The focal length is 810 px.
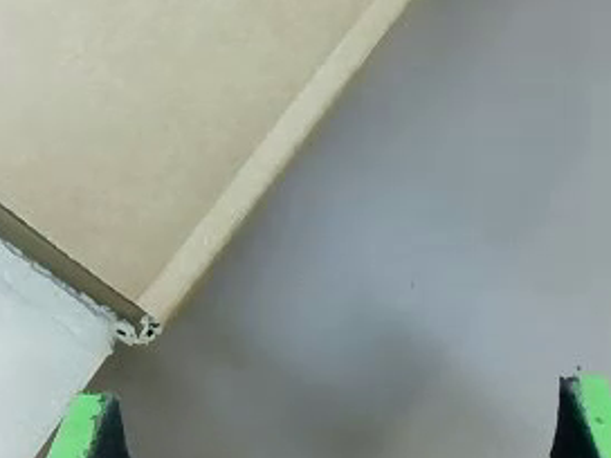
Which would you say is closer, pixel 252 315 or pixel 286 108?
pixel 286 108

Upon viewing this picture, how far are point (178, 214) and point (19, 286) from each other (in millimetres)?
35

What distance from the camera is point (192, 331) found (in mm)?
250

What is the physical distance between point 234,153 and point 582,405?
76mm

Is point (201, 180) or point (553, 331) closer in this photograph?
point (201, 180)

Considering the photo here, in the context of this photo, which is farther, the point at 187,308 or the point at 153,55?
the point at 187,308

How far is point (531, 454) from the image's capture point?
26.1 cm

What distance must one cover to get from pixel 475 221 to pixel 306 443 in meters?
0.09

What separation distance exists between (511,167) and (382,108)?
4.8 centimetres

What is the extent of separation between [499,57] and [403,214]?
0.07m

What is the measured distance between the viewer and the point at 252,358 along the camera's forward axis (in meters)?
0.25

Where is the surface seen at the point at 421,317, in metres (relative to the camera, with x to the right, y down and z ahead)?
(0.037, 0.029, 0.260)

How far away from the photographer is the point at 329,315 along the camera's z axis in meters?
0.26

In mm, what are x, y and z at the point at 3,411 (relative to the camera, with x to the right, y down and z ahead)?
(-59, 36, 149)

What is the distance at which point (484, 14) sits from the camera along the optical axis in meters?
0.27

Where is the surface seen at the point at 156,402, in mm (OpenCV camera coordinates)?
(-46, 54, 247)

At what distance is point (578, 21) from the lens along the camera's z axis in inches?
10.84

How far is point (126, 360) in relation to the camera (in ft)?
0.81

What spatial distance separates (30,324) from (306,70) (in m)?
0.07

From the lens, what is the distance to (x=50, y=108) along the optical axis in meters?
0.13

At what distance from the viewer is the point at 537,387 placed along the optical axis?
0.26m
